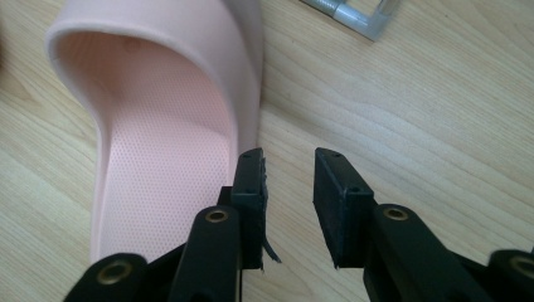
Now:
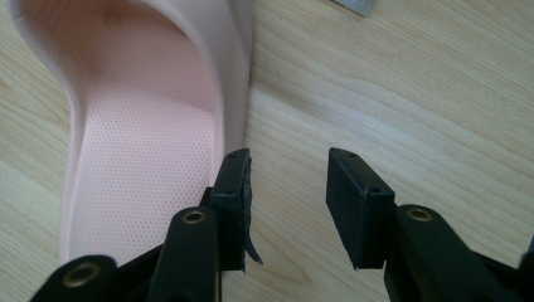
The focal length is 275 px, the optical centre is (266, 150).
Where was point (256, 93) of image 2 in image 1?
[267, 115]
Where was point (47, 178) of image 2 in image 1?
[73, 190]
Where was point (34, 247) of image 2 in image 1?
[63, 253]
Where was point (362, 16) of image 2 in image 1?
[372, 41]
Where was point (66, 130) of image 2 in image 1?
[90, 146]
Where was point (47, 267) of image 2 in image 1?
[74, 272]
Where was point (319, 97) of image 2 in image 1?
[327, 120]
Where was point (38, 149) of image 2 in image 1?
[65, 162]
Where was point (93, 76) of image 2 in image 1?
[118, 101]
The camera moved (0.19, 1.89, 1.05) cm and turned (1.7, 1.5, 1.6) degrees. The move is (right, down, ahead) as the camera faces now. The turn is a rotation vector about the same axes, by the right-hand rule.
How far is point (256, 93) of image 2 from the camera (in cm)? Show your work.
Match in image 1: (267, 115)
Lens distortion: small
Corrected for the turn = (267, 115) rotated by (-1.7, -1.5, -1.6) degrees = (259, 123)
Parallax in y = 123 - 93 = 30 px
Pixels from centre = 123 - 150 = -27 px
Depth = (focal length * move down - pixels from centre * move ahead) / parallax = (275 * 1.89 - (-27) * 1.05) / 30 = (519.75 - (-28.35)) / 30 = 548.1 / 30 = 18.3 cm
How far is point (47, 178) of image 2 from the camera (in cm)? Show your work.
Match in image 1: (73, 190)
Lens distortion: small
Corrected for the turn = (73, 190) rotated by (-1.7, -1.5, -1.6) degrees = (62, 205)
Parallax in y = 205 - 178 = 27 px
Pixels from centre = 205 - 150 = 55 px
Depth = (focal length * move down - pixels from centre * move ahead) / parallax = (275 * 1.89 - 55 * 1.05) / 27 = (519.75 - 57.75) / 27 = 462 / 27 = 17.1 cm
